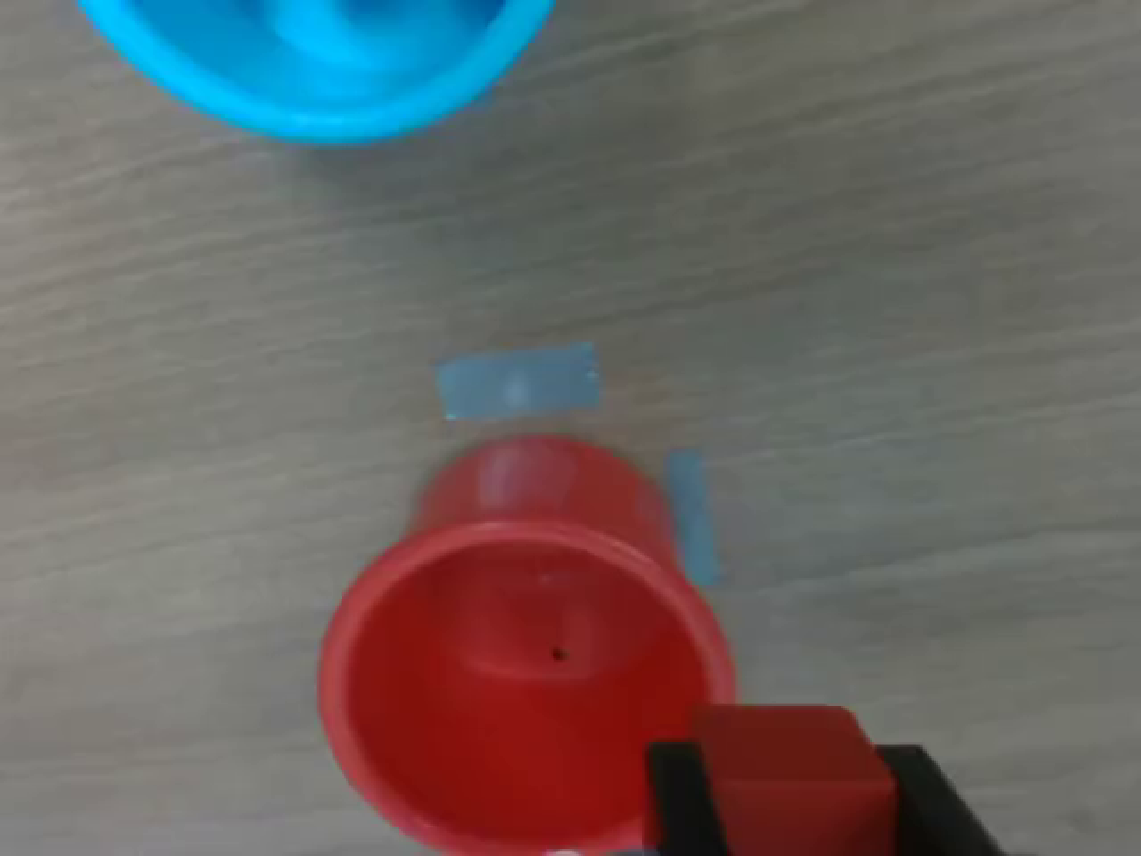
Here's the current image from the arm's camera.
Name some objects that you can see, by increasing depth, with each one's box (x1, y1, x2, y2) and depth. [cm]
1. blue bowl: [80, 0, 554, 144]; 25.5 cm
2. blue tape strip: [437, 342, 601, 421]; 30.0 cm
3. blue tape strip: [667, 449, 724, 587]; 30.9 cm
4. red cup: [319, 437, 733, 856]; 32.2 cm

